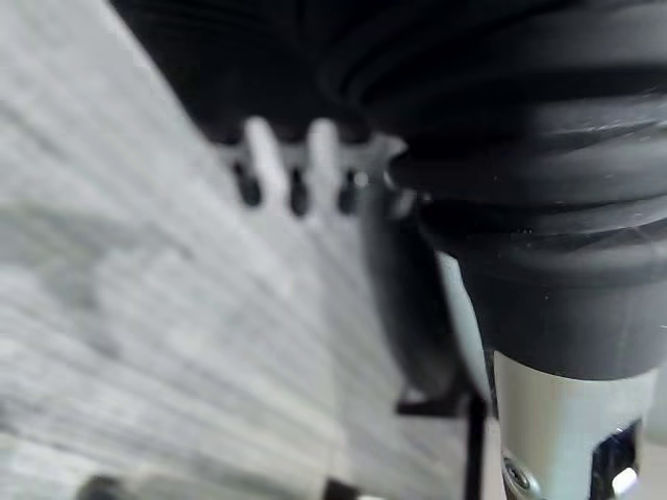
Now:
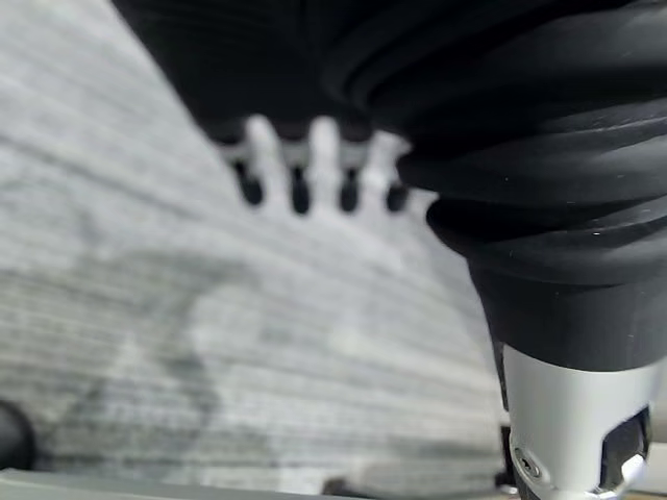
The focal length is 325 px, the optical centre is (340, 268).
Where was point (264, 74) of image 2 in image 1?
on the gripper
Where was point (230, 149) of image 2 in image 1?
on the gripper
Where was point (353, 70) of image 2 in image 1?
on the gripper
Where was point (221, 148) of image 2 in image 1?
on the gripper
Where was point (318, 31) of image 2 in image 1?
on the gripper
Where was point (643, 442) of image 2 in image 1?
on the gripper
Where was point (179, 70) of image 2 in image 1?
on the gripper
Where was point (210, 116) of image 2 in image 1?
on the gripper
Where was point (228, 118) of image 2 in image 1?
on the gripper
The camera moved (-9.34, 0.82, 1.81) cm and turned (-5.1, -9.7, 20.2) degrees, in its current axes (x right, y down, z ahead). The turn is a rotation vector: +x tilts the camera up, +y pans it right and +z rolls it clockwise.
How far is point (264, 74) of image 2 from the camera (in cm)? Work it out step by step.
Match in image 1: it moves with the camera, so can't triangulate
Depth by eye ≈ 8.3 cm
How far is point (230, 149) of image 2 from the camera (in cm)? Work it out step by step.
Match in image 1: it moves with the camera, so can't triangulate
Depth by eye ≈ 12.0 cm
